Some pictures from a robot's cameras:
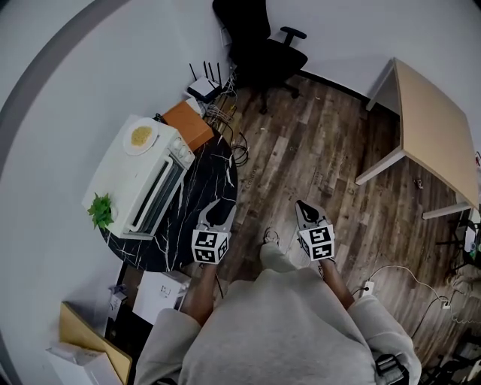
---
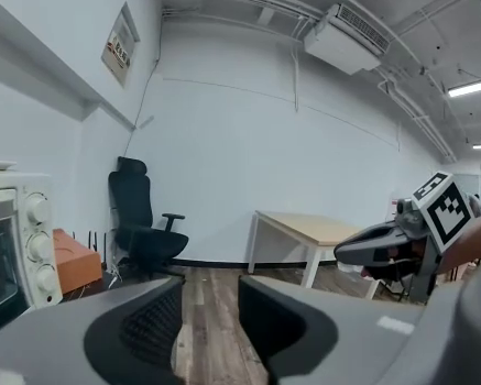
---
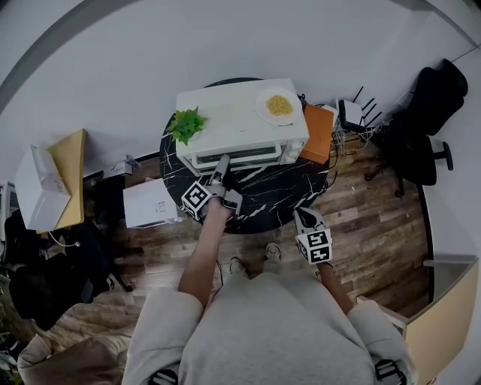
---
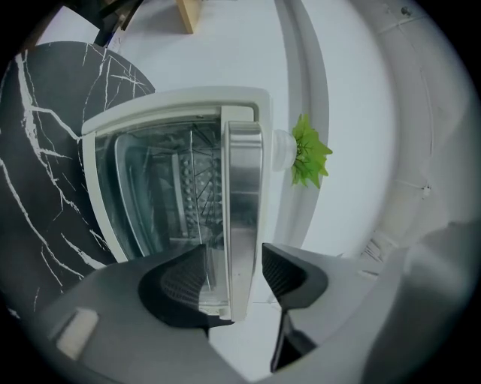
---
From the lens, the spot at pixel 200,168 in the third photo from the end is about 1.70 metres away.
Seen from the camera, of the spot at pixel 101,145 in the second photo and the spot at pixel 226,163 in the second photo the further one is the spot at pixel 226,163 in the second photo.
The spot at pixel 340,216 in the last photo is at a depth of 0.67 metres.
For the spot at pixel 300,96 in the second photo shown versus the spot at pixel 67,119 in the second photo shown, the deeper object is the spot at pixel 300,96 in the second photo shown.
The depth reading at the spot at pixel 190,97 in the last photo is 0.08 metres.
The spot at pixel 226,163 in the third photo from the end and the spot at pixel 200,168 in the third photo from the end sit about 0.29 metres from each other.
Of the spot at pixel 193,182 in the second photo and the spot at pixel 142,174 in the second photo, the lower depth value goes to the spot at pixel 142,174 in the second photo.
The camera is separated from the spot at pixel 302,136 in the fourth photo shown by 0.14 metres.
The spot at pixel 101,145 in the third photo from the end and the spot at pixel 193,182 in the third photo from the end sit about 0.94 metres from each other.
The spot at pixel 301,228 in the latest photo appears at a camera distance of 0.73 metres.
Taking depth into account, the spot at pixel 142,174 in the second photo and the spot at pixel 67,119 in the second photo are 0.87 metres apart.
